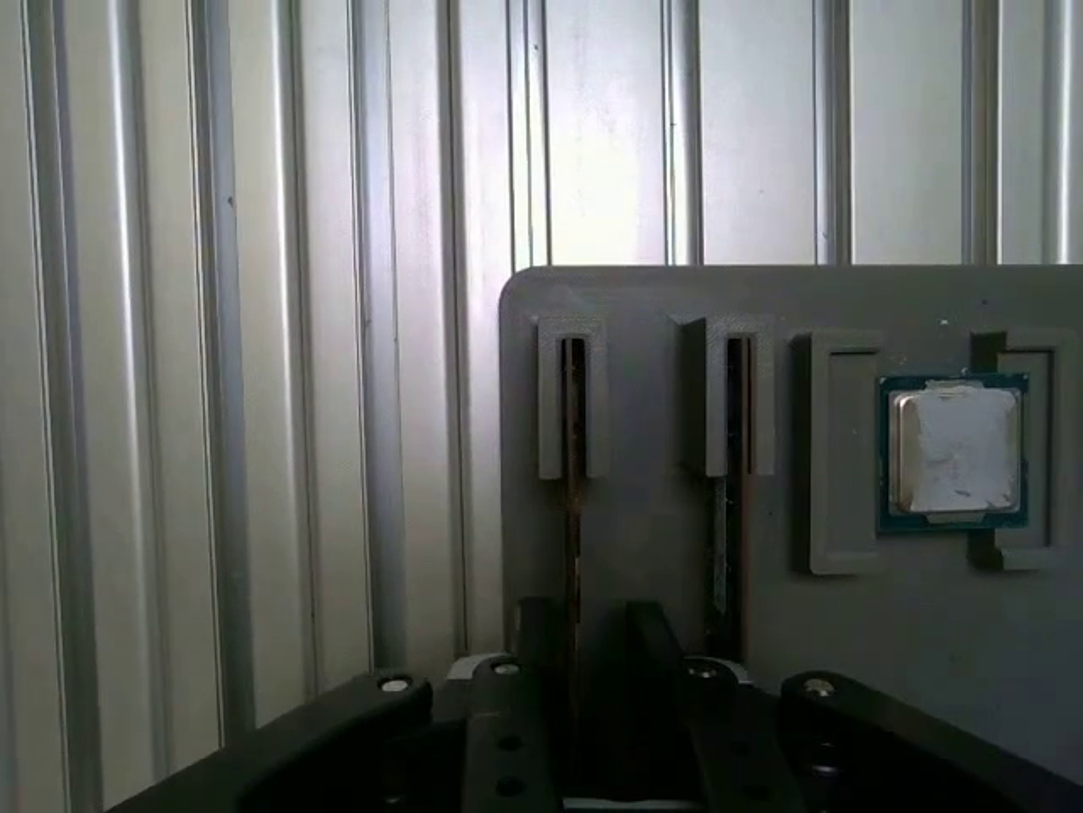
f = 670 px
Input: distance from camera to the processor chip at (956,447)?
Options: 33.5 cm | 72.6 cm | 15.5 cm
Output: 15.5 cm
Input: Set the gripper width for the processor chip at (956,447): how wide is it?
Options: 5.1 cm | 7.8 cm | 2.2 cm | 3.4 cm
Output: 3.4 cm
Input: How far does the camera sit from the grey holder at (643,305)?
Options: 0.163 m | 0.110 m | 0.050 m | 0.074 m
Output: 0.163 m
